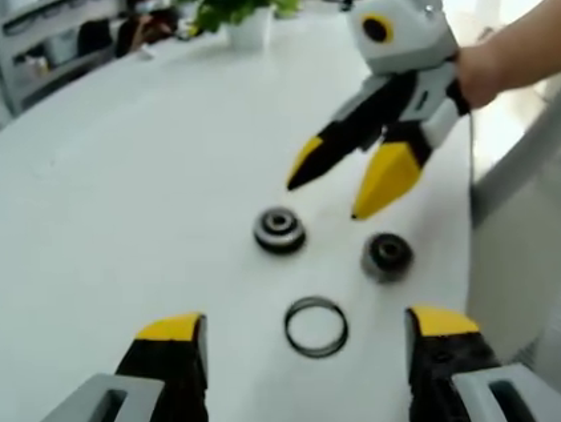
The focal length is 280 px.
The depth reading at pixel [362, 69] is 568mm.
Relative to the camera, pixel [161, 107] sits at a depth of 476mm.
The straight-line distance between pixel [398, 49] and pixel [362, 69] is 458mm.
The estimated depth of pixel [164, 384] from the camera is 64mm.
